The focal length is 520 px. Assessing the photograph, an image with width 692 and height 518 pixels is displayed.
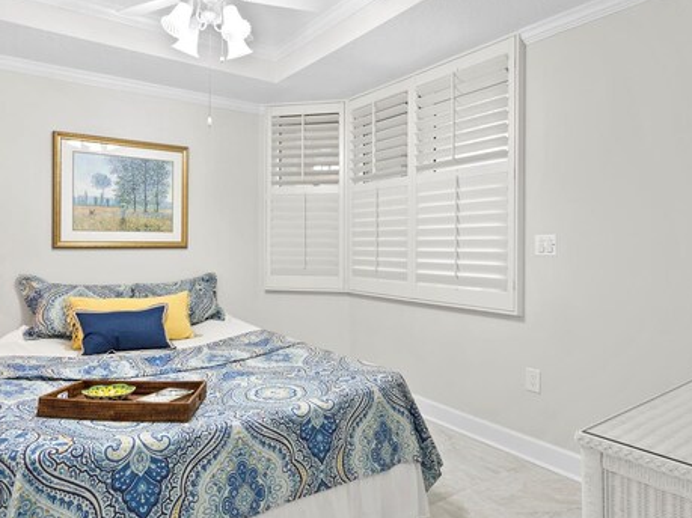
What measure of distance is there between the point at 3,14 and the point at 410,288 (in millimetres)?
2908

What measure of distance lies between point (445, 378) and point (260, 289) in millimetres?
1675

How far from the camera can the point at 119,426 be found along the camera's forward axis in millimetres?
1667

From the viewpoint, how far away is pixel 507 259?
118 inches

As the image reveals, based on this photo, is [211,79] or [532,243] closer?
[532,243]

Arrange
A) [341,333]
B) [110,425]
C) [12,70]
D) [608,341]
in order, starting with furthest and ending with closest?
[341,333], [12,70], [608,341], [110,425]

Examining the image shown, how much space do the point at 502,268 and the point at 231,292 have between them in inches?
84.9

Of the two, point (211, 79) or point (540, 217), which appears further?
point (211, 79)

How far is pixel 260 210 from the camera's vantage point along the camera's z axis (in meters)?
4.29

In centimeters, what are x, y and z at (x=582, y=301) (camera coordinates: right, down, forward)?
(119, 21, 271)

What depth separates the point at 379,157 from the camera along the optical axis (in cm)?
384

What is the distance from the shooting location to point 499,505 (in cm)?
246

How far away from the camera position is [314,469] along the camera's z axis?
1.89 metres

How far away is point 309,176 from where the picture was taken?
4.19 m

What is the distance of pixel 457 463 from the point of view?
290 cm

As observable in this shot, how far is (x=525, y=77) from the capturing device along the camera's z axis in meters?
2.92

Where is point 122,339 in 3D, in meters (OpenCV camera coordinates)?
(-1.24, 0.45, 2.83)

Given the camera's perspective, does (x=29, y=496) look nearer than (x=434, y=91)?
Yes

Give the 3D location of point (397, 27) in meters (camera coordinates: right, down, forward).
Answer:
(0.28, -1.27, 2.82)

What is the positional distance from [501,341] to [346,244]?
4.95 ft

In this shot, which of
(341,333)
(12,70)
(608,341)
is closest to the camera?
(608,341)

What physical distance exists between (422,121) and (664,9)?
1.46 m

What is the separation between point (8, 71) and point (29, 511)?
2.91 m
